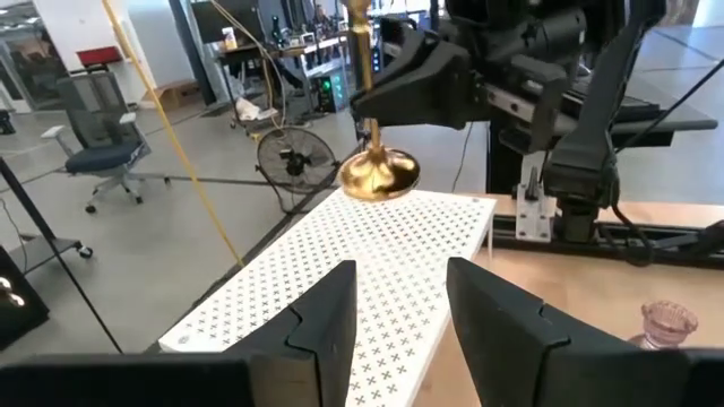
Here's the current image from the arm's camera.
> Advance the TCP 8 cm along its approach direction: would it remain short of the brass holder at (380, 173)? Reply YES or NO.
YES
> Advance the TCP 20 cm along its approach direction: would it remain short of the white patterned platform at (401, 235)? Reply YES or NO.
YES
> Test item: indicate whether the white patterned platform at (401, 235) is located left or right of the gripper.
right
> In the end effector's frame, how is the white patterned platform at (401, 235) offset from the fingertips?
2.8 cm right, 11.1 cm down and 27.0 cm forward
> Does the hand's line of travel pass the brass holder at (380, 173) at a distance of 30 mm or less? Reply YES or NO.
YES
